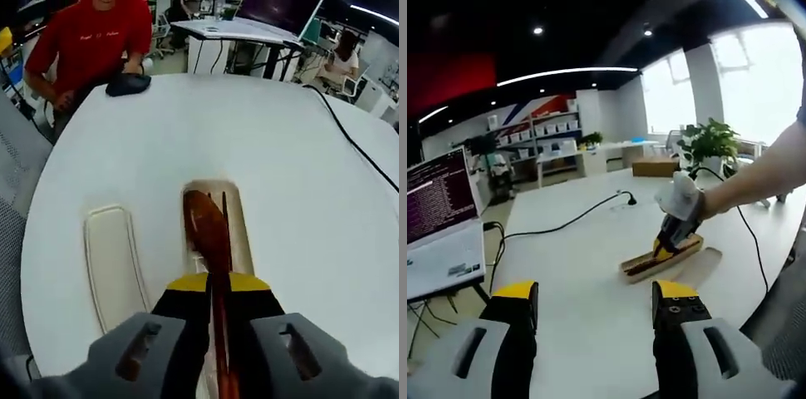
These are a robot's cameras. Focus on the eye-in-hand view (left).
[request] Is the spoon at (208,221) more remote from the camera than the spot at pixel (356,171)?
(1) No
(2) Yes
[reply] 1
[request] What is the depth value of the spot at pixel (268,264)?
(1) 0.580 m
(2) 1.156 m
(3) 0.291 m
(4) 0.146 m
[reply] 4
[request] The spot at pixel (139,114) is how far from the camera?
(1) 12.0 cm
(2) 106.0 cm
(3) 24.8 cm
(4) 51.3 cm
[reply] 3
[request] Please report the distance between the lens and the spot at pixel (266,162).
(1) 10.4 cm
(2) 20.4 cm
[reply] 2
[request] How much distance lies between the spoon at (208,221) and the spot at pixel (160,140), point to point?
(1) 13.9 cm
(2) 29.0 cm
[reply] 1
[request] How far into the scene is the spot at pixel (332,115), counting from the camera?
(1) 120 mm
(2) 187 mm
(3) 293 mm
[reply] 3
